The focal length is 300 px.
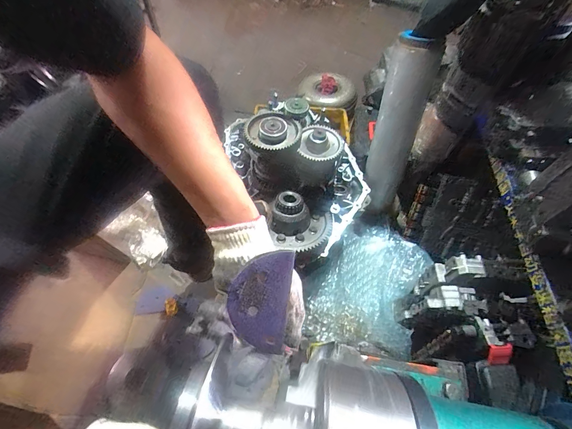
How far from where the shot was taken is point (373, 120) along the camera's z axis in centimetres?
113.9

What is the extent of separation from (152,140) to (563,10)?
64.4cm

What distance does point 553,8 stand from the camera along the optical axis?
0.460 meters

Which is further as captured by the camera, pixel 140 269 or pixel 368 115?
pixel 368 115

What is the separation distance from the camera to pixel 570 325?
0.436 meters

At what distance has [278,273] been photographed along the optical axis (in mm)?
296

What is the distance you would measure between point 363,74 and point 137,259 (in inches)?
40.78

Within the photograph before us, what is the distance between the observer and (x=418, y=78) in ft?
2.835

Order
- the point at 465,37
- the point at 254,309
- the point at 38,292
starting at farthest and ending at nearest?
the point at 38,292 → the point at 465,37 → the point at 254,309

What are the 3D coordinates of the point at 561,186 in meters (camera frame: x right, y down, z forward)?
(0.424, -0.044, 0.470)

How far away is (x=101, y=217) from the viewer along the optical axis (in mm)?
395

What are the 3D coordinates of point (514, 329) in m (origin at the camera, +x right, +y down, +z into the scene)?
(0.439, 0.221, 0.590)

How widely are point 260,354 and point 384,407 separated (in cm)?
13.9

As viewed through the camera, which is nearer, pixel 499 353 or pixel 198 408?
pixel 198 408

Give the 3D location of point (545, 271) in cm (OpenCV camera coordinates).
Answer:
(41.7, 9.1, 49.3)

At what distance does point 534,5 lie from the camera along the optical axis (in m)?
0.452

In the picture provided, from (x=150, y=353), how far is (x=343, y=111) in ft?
3.459

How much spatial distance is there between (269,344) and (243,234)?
0.390 ft

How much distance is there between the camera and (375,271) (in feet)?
2.770

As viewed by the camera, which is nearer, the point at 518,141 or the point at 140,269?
the point at 518,141

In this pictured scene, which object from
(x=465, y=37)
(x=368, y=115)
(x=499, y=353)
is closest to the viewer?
(x=499, y=353)

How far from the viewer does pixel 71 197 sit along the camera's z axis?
1.234ft

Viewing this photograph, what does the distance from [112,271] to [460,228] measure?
0.988 m
